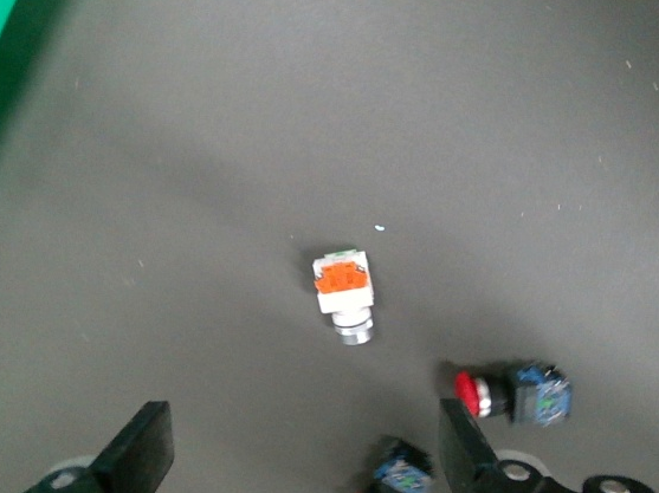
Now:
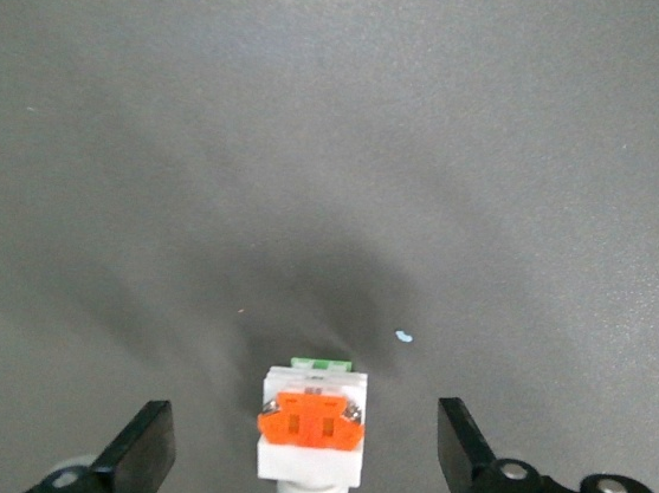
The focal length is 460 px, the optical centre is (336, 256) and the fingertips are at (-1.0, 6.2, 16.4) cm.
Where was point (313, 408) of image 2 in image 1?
[340, 270]
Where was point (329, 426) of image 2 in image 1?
[350, 277]
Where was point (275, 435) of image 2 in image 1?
[324, 289]
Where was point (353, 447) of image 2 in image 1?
[364, 284]
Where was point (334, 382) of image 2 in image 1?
[347, 258]
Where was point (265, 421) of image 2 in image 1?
[318, 283]
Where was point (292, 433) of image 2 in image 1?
[333, 285]
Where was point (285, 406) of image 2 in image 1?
[326, 273]
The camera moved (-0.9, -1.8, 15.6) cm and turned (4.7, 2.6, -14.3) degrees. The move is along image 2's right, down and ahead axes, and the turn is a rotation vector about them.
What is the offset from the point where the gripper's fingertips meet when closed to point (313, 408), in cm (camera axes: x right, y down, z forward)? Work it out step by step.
Same point in image 1: (340, 270)
Lens distortion: small
Corrected for the turn = (340, 270) rotated by (-4.7, -2.6, 14.3) degrees = (311, 306)
Shift in y = 306 − 408 = -102 px
Pixels from centre = 306 − 256 = 50 px
Depth = (focal length × move down − pixels from centre × move ahead) ÷ shift = (460 × (-1.8) − 50 × 15.6) ÷ (-102) = (-828 − 780) ÷ (-102) = -1608 ÷ (-102) = 15.8 cm
Right of the camera = (x − centre x) × depth ÷ focal length = (313 − 336) × 15.8 ÷ 460 = -0.8 cm
Down from the camera = (y − centre y) × depth ÷ focal length = (408 − 256) × 15.8 ÷ 460 = 5.2 cm
Offset = (right, down, depth) − fingertips = (-0.8, 5.2, 15.8) − (-1.0, 6.2, 16.4) = (0.2, -1.0, -0.6) cm
Between the fingers? maybe
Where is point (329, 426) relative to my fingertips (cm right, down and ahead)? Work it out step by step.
Same point in image 1: (350, 277)
Lens distortion: small
Corrected for the turn = (350, 277) rotated by (-4.7, -2.6, 14.3) degrees = (319, 315)
Shift in y = 315 − 426 = -111 px
Pixels from centre = 315 − 256 = 59 px
Depth = (focal length × move down − pixels from centre × move ahead) ÷ shift = (460 × (-1.8) − 59 × 15.6) ÷ (-111) = (-828 − 920.4) ÷ (-111) = -1748.4 ÷ (-111) = 15.8 cm
Right of the camera = (x − centre x) × depth ÷ focal length = (329 − 336) × 15.8 ÷ 460 = -0.2 cm
Down from the camera = (y − centre y) × depth ÷ focal length = (426 − 256) × 15.8 ÷ 460 = 5.8 cm
Offset = (right, down, depth) − fingertips = (-0.2, 5.8, 15.8) − (-1.0, 6.2, 16.4) = (0.8, -0.4, -0.6) cm
Between the fingers? yes
